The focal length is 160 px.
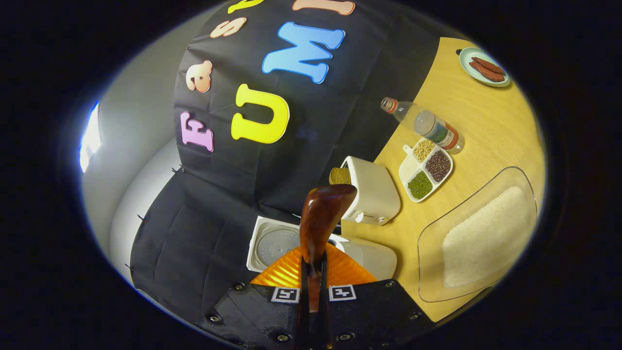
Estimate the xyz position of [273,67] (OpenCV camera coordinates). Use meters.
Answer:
(-0.170, -0.536, 0.495)

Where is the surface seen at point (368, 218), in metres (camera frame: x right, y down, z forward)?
(0.160, 0.137, 0.420)

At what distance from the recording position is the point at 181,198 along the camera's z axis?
35.49 inches

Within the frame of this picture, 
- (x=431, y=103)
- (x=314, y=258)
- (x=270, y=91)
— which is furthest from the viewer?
(x=270, y=91)

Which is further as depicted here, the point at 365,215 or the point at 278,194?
the point at 278,194

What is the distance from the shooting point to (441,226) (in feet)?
0.808

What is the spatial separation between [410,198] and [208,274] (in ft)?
4.176

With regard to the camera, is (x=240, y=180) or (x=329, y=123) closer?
(x=329, y=123)

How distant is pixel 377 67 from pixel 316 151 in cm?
54.6

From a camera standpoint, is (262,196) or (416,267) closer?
(416,267)

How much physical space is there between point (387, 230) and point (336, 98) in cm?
60.1

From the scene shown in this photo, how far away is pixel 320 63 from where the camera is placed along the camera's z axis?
1.521ft

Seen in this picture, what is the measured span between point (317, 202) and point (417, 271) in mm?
386

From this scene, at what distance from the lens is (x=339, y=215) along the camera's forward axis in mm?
89

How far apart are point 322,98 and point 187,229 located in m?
1.278

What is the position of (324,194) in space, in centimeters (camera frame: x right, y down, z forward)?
(0.6, 1.0, 8.3)

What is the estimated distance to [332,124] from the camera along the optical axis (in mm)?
661

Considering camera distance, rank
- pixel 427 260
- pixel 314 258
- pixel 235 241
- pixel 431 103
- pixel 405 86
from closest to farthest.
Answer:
pixel 314 258
pixel 427 260
pixel 431 103
pixel 405 86
pixel 235 241

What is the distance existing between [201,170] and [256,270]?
0.960 metres

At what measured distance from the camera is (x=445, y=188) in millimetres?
269

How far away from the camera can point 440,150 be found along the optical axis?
29.7 centimetres

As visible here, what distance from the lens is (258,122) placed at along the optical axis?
0.701 m

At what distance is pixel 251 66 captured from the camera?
494 millimetres
